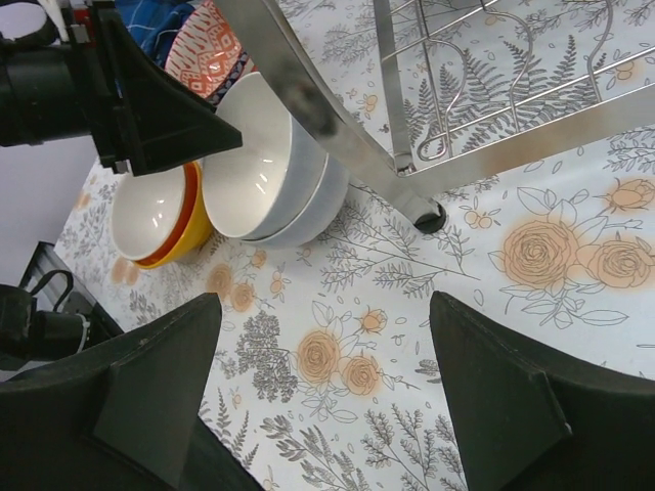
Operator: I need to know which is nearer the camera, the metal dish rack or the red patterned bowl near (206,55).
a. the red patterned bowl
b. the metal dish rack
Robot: b
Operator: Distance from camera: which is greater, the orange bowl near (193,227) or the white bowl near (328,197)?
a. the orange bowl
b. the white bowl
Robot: a
